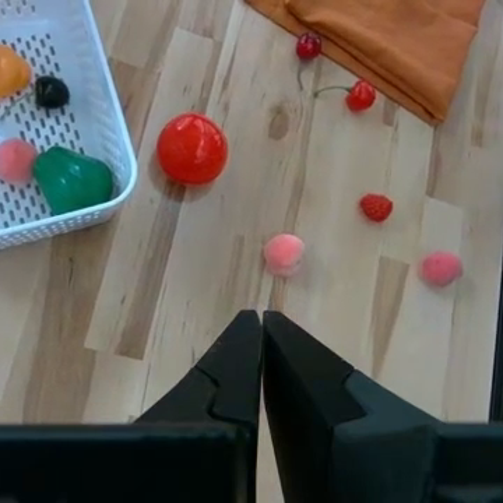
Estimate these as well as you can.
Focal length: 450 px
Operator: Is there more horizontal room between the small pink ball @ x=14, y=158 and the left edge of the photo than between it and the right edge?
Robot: no
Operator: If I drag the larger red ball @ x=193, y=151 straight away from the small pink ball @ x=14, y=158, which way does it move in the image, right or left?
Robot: right
